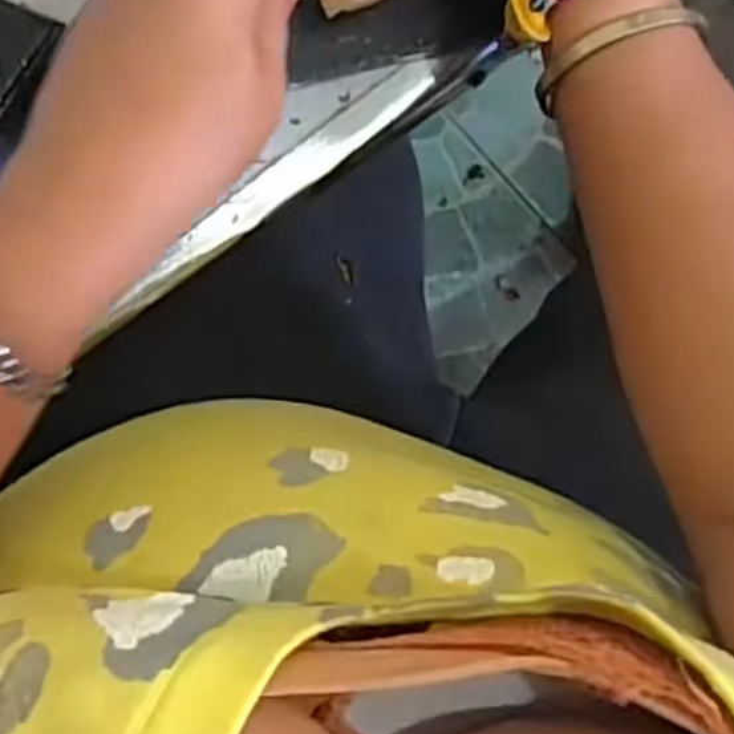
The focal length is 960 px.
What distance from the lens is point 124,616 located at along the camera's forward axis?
0.654 ft

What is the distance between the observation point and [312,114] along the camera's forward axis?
1.257 ft

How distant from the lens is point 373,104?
1.281 ft

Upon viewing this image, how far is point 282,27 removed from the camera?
0.997 feet

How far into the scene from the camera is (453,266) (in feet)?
3.542

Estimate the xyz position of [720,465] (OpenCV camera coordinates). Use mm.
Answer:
(108, 27, 324)

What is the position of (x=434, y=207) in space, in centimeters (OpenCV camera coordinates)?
(7.2, -18.2, 106.9)

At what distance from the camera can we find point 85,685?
179 millimetres

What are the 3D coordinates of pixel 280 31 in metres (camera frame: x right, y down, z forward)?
(-0.028, -0.111, 0.301)

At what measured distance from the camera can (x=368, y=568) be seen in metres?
0.283

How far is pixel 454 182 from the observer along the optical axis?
108.3 cm

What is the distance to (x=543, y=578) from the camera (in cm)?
30.2
